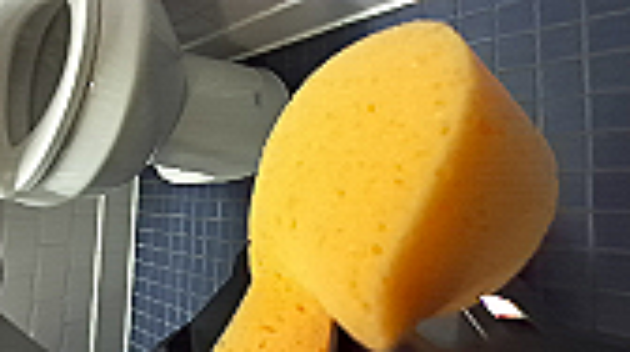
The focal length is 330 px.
Prompt: At what distance from the camera does the toilet at (99,99) appear? Measure in centimeters. Round it.
Response: 37 cm

Prompt: In this picture, how far from the camera is point (121,170)? Measure in centimeters. Round it.
Response: 48 cm

Prompt: Point (181,140) — depth? Measure in centimeters. Round it.
Response: 60 cm

Prompt: Please determine how far apart the toilet at (99,99) and point (181,140) are. Measure in centimeters. Round it.
Response: 23 cm

Prompt: What distance separates point (283,73) from point (571,252)? Measure in centimeters. Round it.
Response: 62 cm

Prompt: Now find how far point (121,170) is from point (519,293). Measure in centimeters. Round it.
Response: 51 cm

Prompt: Depth of point (571,252) minus depth of point (519,293)? Measure in centimeters. Round it.
Response: 15 cm

